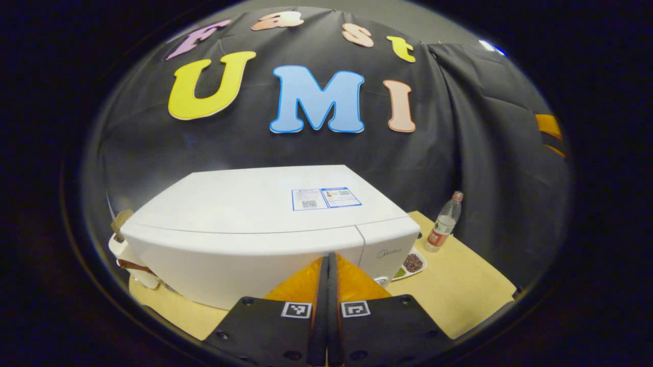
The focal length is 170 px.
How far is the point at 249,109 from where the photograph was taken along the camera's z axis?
1.477 feet

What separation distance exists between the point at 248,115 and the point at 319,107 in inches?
9.87

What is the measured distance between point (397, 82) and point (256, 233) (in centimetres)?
86.1

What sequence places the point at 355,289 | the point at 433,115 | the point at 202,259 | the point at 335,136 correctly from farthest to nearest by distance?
the point at 433,115
the point at 335,136
the point at 202,259
the point at 355,289

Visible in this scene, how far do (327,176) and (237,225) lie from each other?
205mm

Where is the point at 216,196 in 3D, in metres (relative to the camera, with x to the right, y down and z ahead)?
(-0.177, 0.019, 0.214)

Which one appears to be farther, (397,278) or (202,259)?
(397,278)

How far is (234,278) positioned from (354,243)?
144 mm

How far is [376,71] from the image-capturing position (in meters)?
0.54

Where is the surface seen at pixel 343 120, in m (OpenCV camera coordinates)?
(0.059, -0.282, 0.569)

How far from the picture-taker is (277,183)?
277mm

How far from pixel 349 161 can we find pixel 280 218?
503 mm

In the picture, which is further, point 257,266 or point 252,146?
point 252,146

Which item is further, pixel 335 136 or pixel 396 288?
pixel 335 136

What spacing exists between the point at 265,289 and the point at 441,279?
455 millimetres

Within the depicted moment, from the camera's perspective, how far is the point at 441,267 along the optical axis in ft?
1.14

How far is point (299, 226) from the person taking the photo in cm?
16.6

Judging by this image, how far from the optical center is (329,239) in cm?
14.8

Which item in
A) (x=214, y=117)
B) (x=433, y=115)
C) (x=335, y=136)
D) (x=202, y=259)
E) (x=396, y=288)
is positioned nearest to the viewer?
(x=202, y=259)

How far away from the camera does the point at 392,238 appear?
155mm

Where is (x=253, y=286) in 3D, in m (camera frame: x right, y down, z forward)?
(-0.088, 0.137, 0.145)

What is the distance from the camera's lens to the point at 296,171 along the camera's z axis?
0.35 m

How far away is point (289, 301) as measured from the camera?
71mm
